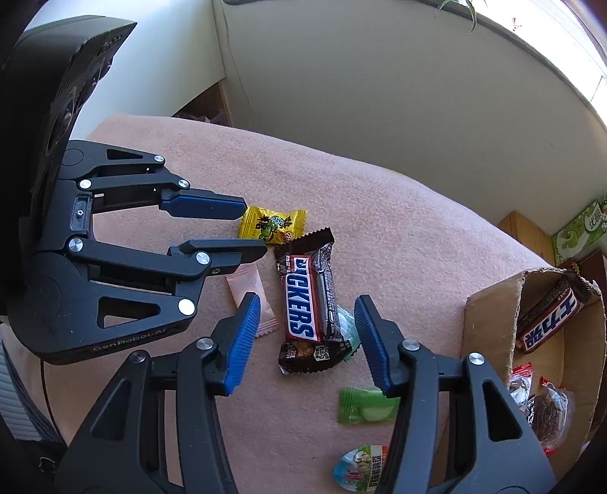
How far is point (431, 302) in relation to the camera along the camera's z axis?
0.454 feet

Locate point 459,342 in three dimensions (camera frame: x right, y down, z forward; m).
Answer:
(0.107, 0.071, 0.124)

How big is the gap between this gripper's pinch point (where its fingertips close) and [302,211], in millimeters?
64

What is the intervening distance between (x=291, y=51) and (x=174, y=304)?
58.8 centimetres

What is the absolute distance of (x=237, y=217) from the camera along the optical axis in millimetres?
158

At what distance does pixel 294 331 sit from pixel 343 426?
6.9 cm

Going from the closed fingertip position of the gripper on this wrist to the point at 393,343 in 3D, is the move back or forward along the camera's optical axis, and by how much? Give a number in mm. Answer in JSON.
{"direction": "back", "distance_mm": 53}

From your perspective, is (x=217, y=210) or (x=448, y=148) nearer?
(x=217, y=210)

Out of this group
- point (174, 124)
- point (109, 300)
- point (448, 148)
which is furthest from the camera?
point (448, 148)

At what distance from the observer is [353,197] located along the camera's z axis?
0.18 m

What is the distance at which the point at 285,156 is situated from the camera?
200mm

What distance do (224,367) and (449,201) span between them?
0.21 m

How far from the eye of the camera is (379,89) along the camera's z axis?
1.422 feet

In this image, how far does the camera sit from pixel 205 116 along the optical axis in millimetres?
647

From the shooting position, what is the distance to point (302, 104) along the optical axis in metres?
0.56

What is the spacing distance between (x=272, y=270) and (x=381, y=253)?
7.5cm

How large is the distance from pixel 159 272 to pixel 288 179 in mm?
130

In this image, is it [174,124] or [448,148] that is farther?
[448,148]

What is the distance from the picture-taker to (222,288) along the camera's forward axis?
147 mm

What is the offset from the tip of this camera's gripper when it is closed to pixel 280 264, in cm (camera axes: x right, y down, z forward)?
(-1.7, -2.1, 1.9)

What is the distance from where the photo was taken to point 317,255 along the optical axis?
0.14 metres

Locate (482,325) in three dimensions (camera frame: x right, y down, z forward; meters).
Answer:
(0.106, 0.051, 0.103)

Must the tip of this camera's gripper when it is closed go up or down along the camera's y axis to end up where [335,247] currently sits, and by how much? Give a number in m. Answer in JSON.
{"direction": "up", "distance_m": 0.031}

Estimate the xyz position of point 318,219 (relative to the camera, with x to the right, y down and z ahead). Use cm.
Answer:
(1.0, -1.5, 17.0)

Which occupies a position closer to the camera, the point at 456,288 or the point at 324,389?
the point at 324,389

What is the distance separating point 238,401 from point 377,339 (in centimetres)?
9.7

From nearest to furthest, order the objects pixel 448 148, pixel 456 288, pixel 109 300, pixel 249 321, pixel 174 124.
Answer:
pixel 109 300, pixel 249 321, pixel 456 288, pixel 174 124, pixel 448 148
